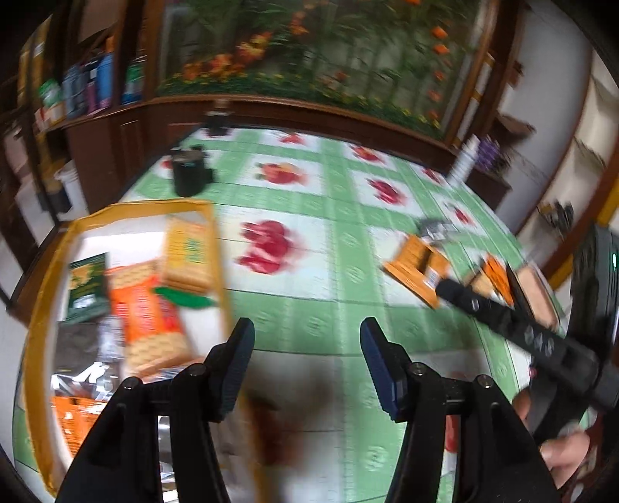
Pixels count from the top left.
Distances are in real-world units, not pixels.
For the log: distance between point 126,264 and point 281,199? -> Around 9.1 inches
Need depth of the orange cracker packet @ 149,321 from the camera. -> Around 6.1 inches
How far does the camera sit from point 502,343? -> Around 9.3 inches
